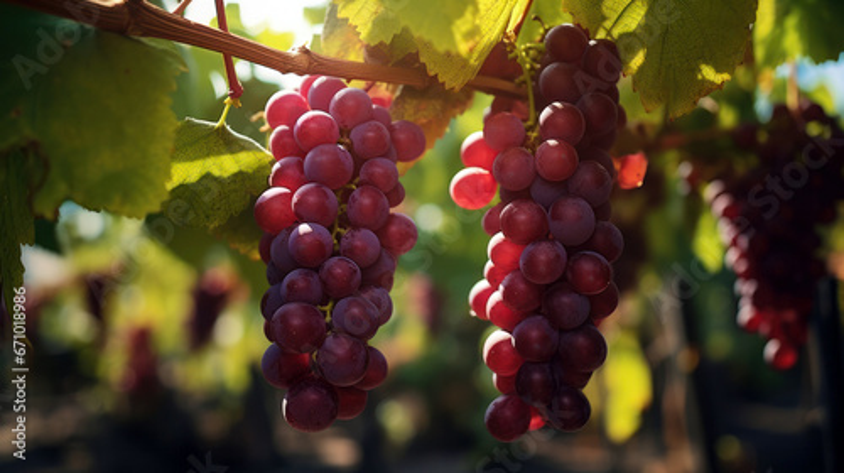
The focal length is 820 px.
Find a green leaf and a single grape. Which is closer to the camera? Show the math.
Green leaf: at (213, 174), depth ≈ 34.4 cm
Single grape: at (311, 406), depth ≈ 29.7 cm
Depths: 29.7 < 34.4
Closer to the camera: single grape
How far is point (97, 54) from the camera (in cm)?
28.9
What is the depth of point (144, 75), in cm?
29.2
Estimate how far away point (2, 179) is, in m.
0.30
